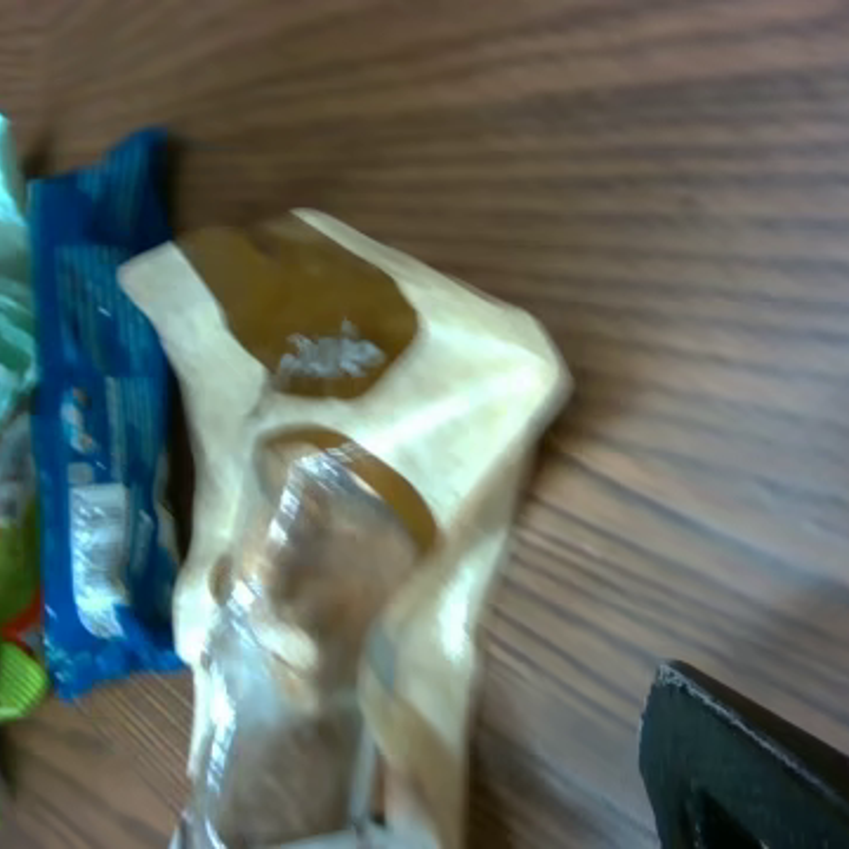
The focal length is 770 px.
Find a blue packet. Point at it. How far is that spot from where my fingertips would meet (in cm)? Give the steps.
Where the fingertips would meet: at (309, 701), depth ≈ 9.5 cm
Blue packet: at (100, 222), depth ≈ 25.8 cm
Forward = object depth - fingertip depth = 25.8 - 9.5 = 16.3 cm
Right of the fingertips ≈ -7.1 cm
Down from the fingertips ≈ -10.1 cm
Total distance = sqrt(forward^2 + right^2 + down^2) = sqrt(16.3^2 + (-7.1)^2 + (-10.1)^2) = 20.4 cm
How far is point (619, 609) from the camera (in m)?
0.172
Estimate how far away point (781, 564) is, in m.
0.153
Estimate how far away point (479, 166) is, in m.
0.202
